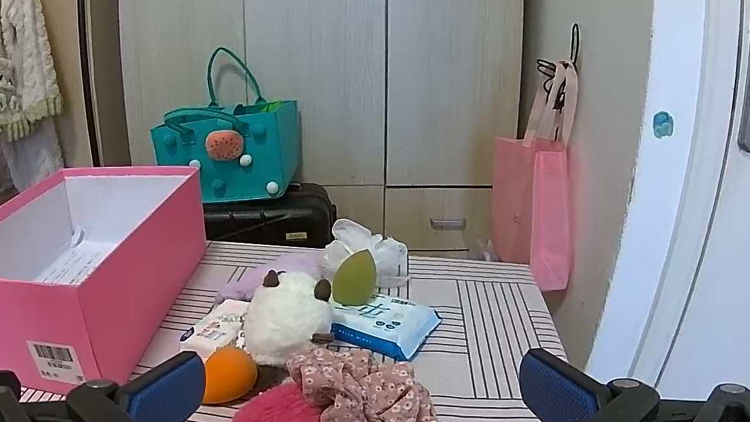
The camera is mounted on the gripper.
**Question:** If the pink tote rolls and bumps the floral scrunchie, does the floral scrunchie get pushed left or right as the camera sees it?
a: left b: right
**Answer:** a: left

**Question:** If the camera moved only as far as the pink tote is away, would it still fall short of the orange sponge @ (227, 374)?
a: yes b: no
**Answer:** b: no

**Question:** Suppose a lens blur is added that grows stronger with distance from the camera. Which of the white plush or the pink tote would be more blurred?
a: the white plush b: the pink tote
**Answer:** b: the pink tote

**Question:** If a horizontal line swept down the image from its top edge, which would it touch first, the floral scrunchie or the white plush?
a: the white plush b: the floral scrunchie
**Answer:** a: the white plush

**Question:** Compared with the orange sponge @ (227, 374), which side edge of the frame is the floral scrunchie farther from, left or right?
a: left b: right
**Answer:** a: left

**Question:** Dragging the mouse pointer from the pink tote to the green sponge @ (355, 282) in this image, which way would it move, left or right?
a: right b: left
**Answer:** b: left

